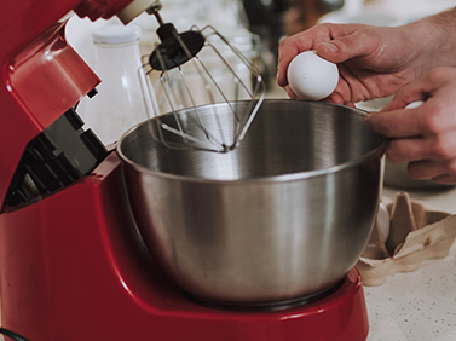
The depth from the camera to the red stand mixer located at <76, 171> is 1.24 metres.
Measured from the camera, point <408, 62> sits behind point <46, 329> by 0.26 metres.
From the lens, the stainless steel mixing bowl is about 1.15 metres away.
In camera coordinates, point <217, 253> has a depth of 1.19 metres.
